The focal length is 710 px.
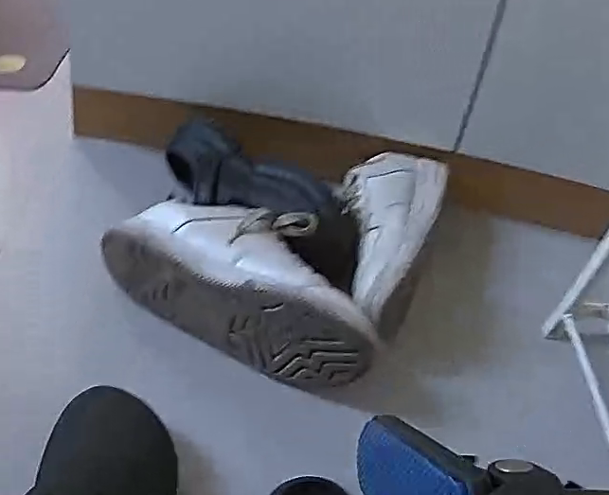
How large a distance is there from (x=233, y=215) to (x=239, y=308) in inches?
4.12

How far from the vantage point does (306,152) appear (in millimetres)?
898

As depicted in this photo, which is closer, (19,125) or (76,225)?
(76,225)

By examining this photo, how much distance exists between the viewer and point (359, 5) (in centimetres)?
75.5

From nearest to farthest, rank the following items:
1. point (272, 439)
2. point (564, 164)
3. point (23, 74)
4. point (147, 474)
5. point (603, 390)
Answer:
1. point (147, 474)
2. point (272, 439)
3. point (603, 390)
4. point (564, 164)
5. point (23, 74)

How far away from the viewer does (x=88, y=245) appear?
0.77 meters

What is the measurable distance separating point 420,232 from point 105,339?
0.34m

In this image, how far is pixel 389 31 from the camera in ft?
2.55

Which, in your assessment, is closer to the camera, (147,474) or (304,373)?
(147,474)

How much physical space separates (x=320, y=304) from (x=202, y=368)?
0.15m

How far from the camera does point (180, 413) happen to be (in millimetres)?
646

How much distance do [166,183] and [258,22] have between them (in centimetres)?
23.8

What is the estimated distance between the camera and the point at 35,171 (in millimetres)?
847

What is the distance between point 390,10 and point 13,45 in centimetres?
65.8

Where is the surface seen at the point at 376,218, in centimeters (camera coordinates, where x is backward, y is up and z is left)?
(-76.5, 3.2, -7.9)

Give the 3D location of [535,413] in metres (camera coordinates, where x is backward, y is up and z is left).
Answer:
(-0.728, -0.176, -0.259)

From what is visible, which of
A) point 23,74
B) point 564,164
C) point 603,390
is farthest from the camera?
point 23,74

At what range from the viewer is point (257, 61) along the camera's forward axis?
810mm

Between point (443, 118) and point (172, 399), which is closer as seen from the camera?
point (172, 399)

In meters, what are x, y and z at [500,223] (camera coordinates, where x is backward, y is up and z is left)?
(-0.945, 0.032, -0.273)

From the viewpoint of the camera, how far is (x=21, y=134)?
89.7 centimetres

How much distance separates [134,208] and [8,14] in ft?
1.91

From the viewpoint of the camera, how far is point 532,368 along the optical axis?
77.0 centimetres
